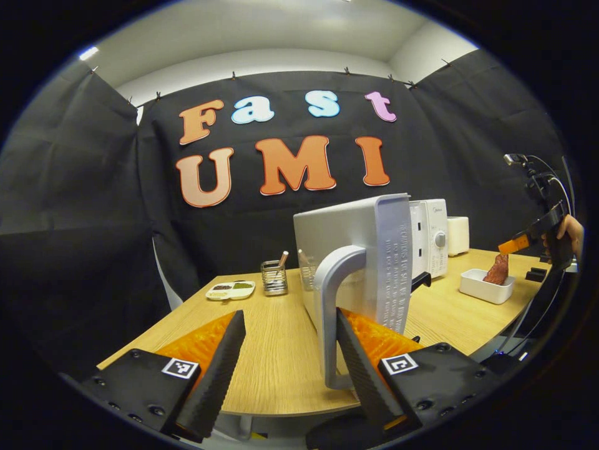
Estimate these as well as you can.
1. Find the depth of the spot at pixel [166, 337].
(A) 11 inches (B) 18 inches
A
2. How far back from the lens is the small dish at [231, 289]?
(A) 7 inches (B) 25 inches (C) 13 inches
B
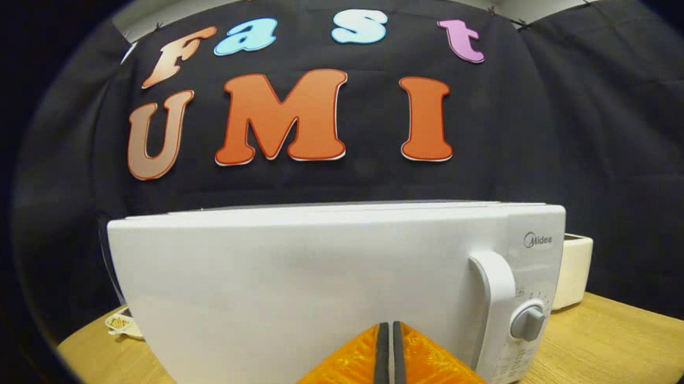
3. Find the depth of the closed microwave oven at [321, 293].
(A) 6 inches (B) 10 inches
A
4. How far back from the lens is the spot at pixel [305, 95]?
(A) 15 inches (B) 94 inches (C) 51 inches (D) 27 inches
D
